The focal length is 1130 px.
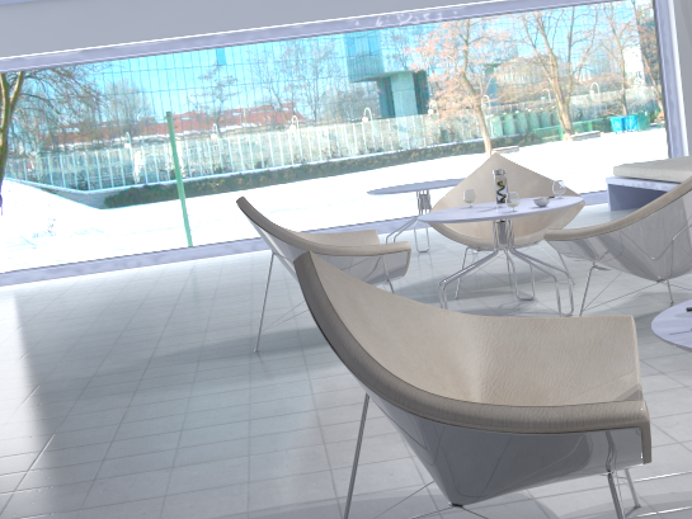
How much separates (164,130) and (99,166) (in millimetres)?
773

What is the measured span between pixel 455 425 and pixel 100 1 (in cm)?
858

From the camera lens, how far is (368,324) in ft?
8.46

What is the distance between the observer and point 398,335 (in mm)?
2667

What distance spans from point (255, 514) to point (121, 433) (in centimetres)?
127

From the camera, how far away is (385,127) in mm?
12019

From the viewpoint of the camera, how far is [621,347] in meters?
2.75

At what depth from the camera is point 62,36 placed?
32.6 feet

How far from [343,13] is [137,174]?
3.08 m

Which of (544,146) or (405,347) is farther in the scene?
(544,146)

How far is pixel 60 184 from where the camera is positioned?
11811mm

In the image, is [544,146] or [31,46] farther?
[544,146]

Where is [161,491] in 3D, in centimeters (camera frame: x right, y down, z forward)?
(-56, 70, 346)

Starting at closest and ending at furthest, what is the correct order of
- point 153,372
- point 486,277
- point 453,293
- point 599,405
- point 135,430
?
point 599,405 < point 135,430 < point 153,372 < point 453,293 < point 486,277

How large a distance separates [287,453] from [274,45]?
8.66m

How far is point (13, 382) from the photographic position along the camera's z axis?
5556 mm

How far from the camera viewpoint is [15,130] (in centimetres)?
1172

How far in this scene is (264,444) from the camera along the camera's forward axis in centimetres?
383

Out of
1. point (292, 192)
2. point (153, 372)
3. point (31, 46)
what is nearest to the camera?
point (153, 372)

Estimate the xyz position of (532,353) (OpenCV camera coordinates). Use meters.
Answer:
(0.47, 0.23, 2.81)

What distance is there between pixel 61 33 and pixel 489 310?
5.72m

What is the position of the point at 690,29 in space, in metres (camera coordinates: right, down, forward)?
(2.36, -1.57, 7.59)

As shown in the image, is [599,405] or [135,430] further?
[135,430]
